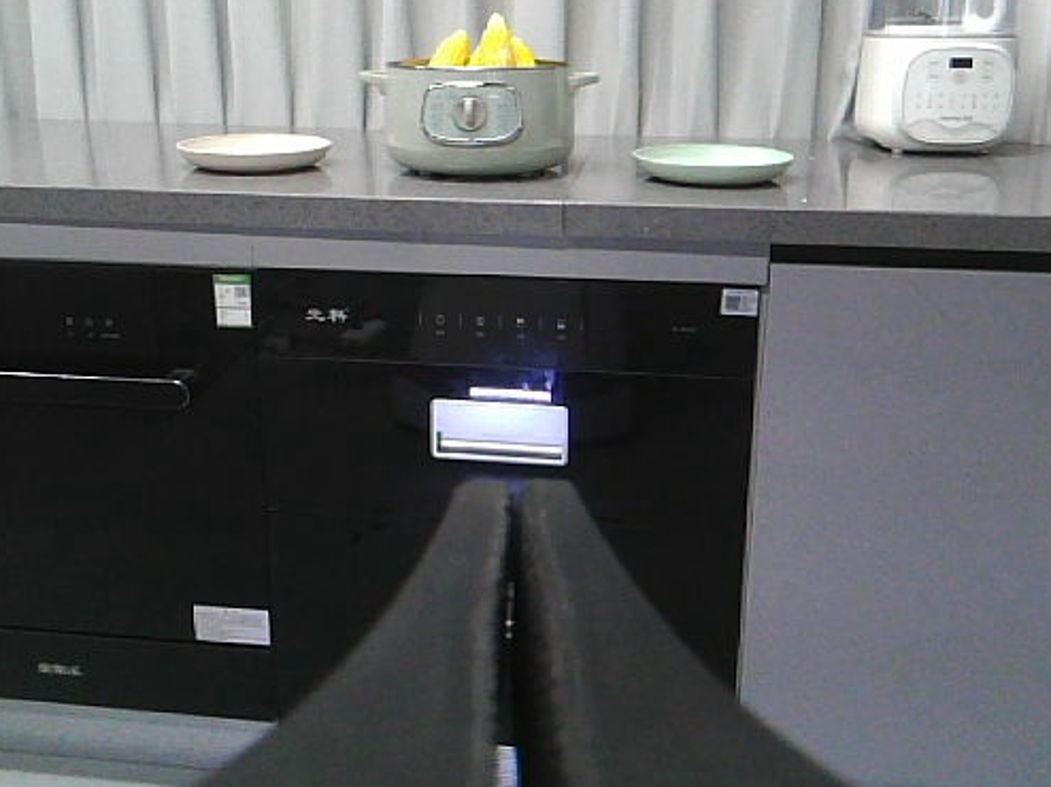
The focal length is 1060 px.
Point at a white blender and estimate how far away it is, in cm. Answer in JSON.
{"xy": [941, 22], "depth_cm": 152.0}
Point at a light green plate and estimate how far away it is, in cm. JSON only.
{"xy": [713, 162], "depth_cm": 135.6}
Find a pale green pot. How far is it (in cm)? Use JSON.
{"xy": [477, 118], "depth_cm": 123.4}
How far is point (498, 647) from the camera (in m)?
0.087
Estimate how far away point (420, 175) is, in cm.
132.9
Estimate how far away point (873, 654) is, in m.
1.273
